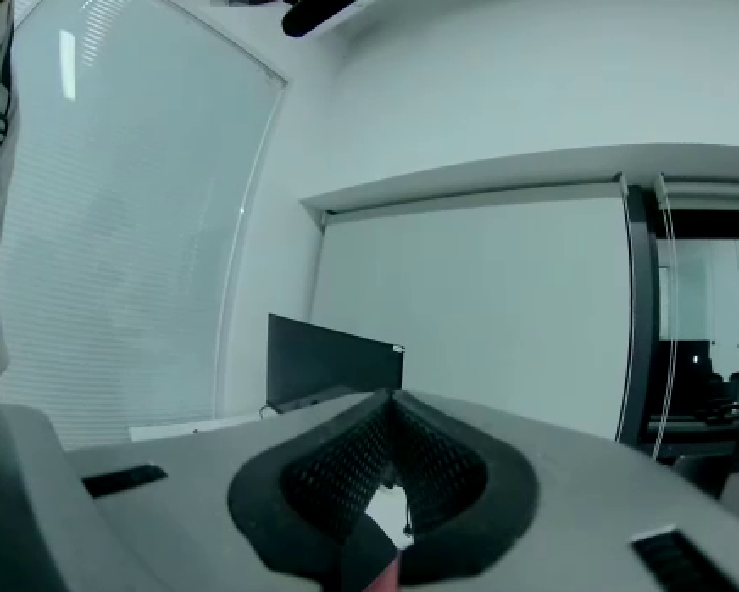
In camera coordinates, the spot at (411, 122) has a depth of 922mm.
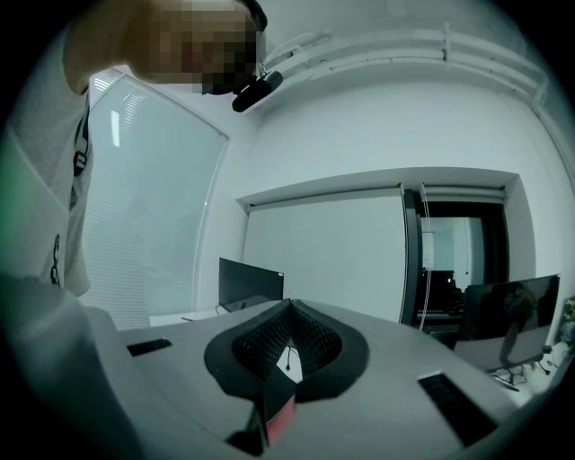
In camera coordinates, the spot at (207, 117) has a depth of 993mm.
